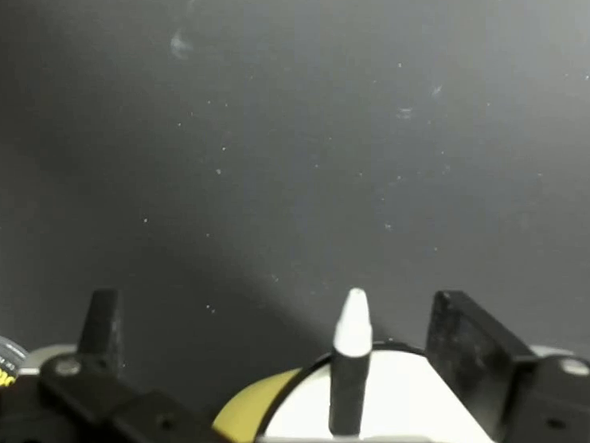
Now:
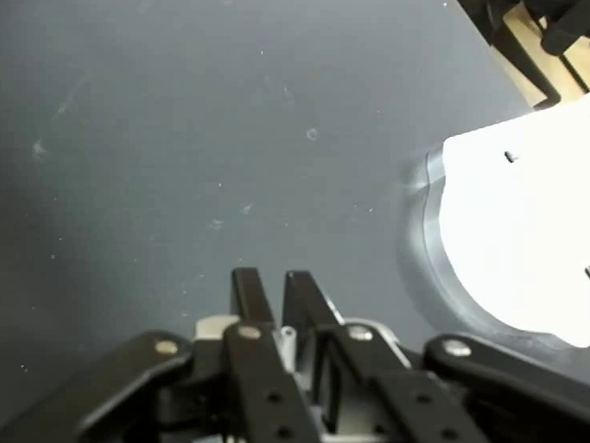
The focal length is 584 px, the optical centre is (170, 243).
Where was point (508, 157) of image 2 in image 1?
out of view
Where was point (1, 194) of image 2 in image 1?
[145, 102]
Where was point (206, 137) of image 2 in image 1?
[373, 9]
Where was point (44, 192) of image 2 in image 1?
[195, 94]
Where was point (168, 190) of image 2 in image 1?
[339, 78]
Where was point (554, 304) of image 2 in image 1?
out of view
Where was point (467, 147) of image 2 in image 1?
out of view
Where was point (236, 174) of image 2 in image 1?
[416, 51]
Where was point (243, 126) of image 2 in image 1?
out of view
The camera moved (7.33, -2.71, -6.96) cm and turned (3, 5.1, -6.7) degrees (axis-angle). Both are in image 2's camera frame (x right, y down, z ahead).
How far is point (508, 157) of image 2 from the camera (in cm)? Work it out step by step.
Match in image 1: out of view, so can't triangulate
Estimated depth ≈ 48.0 cm
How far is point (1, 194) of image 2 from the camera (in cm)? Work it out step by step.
Match in image 1: (145, 102)
Lens distortion: small
With the camera's turn undone = (145, 102) rotated by (-3, -5.1, 6.7) degrees = (108, 128)
Disparity in x = 108 − 1 = 107 px
Pixels from centre = 108 − 170 = -62 px
Depth = (focal length × move right − pixels from centre × move ahead) ÷ disparity = (584 × 7.33 − (-62) × (-6.96)) ÷ 107 = (4280.72 − 431.52) ÷ 107 = 3849.2 ÷ 107 = 36.0 cm
